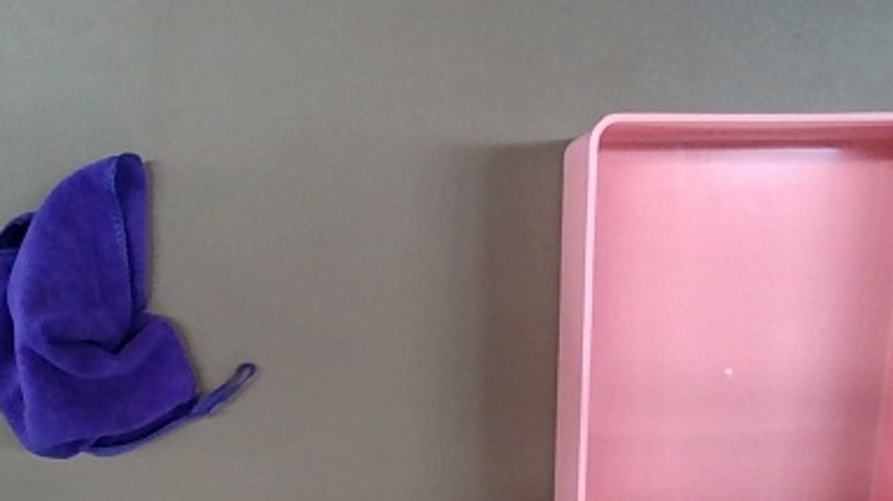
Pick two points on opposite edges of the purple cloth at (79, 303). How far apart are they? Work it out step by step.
Physical span ~ 15.0 cm
Opposite edges: (30, 213), (152, 435)
Span in pixels = sqrt((152 - 30)**2 + (435 - 213)**2) = 253 px
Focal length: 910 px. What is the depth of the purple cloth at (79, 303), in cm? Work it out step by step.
Distance from the camera = focal length * physical span / span in pixels = 910 * 15.0 / 253 = 54.0 cm
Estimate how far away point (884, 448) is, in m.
0.596
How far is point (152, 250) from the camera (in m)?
0.555
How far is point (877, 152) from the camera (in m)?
0.554
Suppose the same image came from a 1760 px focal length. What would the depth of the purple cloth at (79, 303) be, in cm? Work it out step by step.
Distance from the camera = focal length * physical span / span in pixels = 1760 * 15.0 / 253 = 104.3 cm
